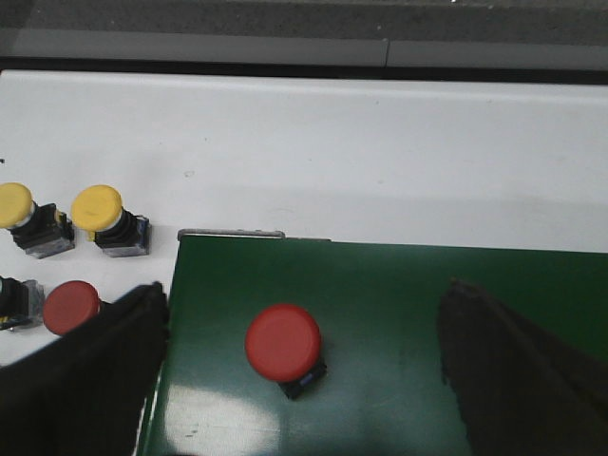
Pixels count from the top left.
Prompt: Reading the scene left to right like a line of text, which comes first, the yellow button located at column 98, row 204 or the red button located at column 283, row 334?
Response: the yellow button

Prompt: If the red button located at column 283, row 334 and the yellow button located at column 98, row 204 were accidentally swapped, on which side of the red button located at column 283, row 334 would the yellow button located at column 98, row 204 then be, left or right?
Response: right

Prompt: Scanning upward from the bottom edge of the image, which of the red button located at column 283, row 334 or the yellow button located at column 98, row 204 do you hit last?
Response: the yellow button

